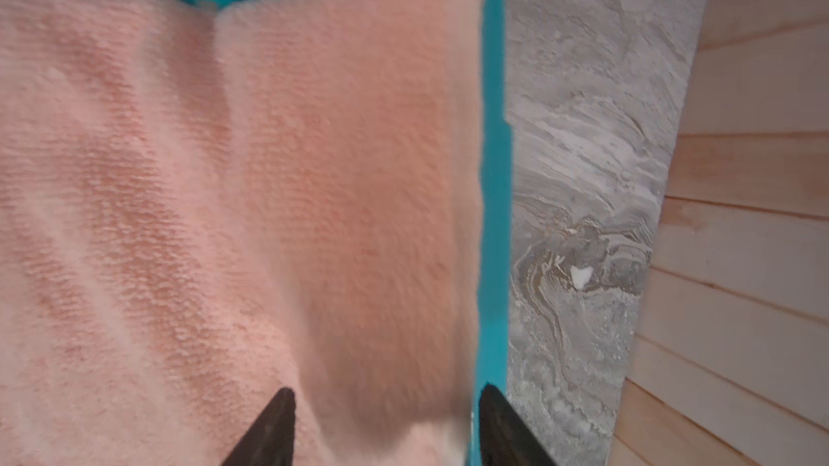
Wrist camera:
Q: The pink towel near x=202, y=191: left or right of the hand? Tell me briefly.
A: Hmm, left.
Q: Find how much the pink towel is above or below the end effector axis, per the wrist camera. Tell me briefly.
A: Estimate: 0.041 metres up.
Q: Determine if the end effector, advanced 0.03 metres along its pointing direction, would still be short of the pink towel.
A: Yep
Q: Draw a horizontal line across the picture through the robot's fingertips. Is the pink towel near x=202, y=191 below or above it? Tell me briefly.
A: In the picture, the pink towel near x=202, y=191 is above the robot's fingertips.
